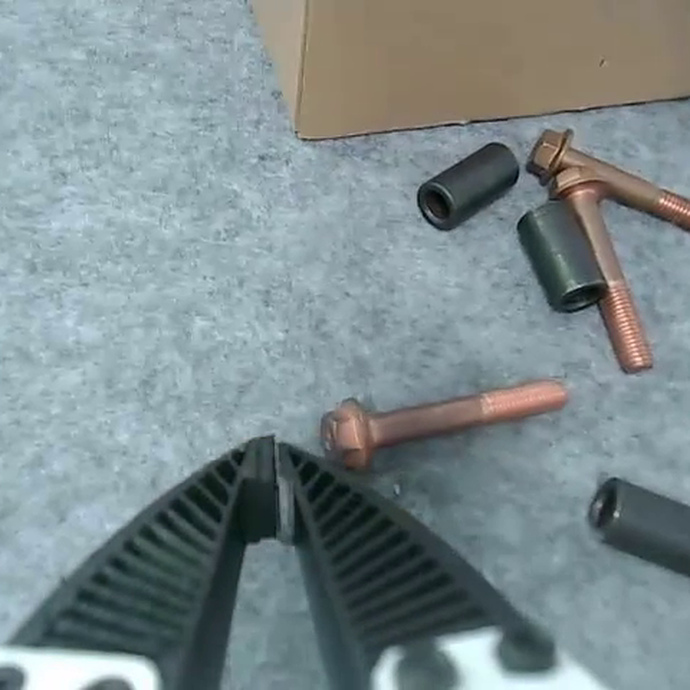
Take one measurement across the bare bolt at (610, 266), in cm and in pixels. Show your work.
Real size ≈ 7.4 cm
Edges: (571, 168), (650, 366)
Size in the image = √((650 − 571)² + (366 − 168)²) = 213 px
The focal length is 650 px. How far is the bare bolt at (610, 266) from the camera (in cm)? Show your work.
Distance from the camera = focal length × real size ÷ size in the image = 650 × 7.4 ÷ 213 = 22.6 cm
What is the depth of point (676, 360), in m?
0.212
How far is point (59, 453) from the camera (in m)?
0.177
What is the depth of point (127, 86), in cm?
24.9
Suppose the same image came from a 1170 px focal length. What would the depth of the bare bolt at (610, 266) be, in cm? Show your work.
Distance from the camera = focal length × real size ÷ size in the image = 1170 × 7.4 ÷ 213 = 40.6 cm
